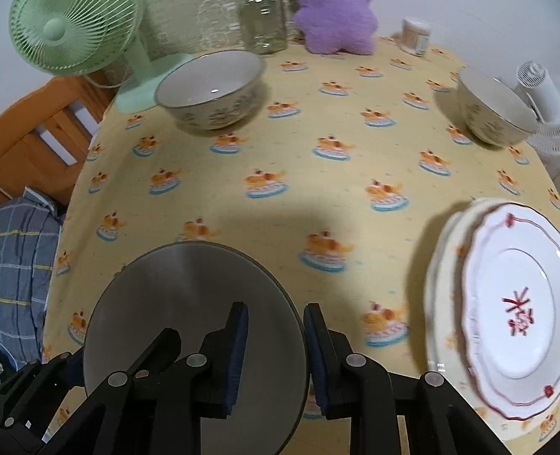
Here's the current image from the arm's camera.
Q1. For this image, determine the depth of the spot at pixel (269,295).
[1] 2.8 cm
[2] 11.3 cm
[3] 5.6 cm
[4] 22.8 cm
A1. 2

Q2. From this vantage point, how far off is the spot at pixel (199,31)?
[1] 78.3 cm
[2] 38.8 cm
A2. 2

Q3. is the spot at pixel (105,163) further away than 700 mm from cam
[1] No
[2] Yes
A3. 1

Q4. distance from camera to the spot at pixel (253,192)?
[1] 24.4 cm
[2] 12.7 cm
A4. 1

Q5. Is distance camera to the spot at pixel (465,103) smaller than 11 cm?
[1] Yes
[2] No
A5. 2

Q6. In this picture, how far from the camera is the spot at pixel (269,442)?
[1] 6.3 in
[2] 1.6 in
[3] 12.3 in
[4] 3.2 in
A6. 4

